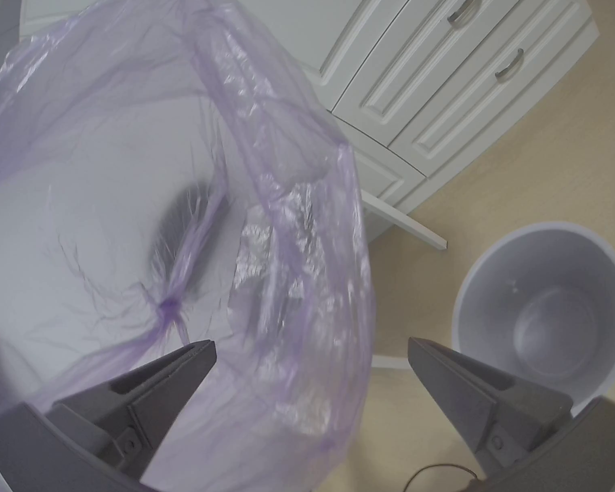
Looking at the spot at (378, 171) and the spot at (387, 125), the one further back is the spot at (378, 171).
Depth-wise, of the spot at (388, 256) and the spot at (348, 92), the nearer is the spot at (348, 92).
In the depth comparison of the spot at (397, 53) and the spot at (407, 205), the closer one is the spot at (397, 53).
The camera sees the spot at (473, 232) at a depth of 0.48 meters.
